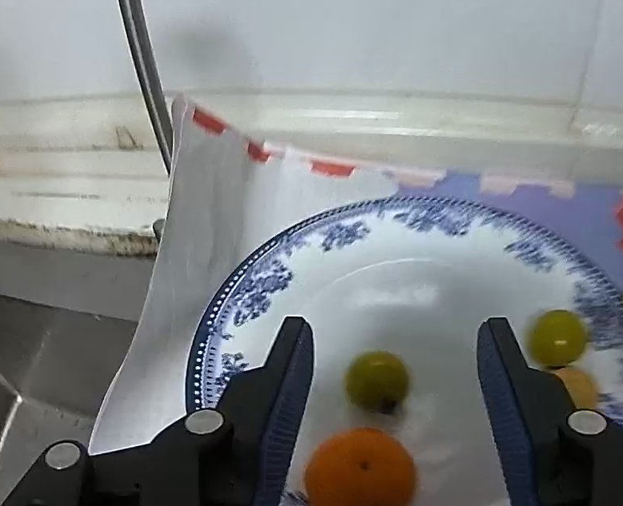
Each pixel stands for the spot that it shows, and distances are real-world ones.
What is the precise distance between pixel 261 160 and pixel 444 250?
11.8 centimetres

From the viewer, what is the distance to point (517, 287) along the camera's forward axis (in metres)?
0.24

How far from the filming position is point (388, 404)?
201 millimetres

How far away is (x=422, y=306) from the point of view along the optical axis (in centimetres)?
24.6

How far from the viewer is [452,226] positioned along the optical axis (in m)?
0.27

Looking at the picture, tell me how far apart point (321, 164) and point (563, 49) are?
0.16m

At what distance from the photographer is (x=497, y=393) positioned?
0.10 m

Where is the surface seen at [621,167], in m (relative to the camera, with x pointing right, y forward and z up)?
(0.201, 0.271, 0.053)

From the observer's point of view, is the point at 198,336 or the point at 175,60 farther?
the point at 175,60

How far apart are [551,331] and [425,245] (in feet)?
0.30

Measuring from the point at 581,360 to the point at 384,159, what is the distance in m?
0.17

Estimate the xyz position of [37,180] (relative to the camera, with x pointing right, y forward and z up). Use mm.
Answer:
(-233, 363, 54)

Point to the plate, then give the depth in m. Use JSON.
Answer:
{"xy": [241, 303], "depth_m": 0.249}

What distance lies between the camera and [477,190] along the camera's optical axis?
29.0cm

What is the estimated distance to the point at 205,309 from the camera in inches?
9.59

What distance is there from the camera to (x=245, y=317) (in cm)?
24.4

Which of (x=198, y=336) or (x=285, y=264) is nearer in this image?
(x=198, y=336)
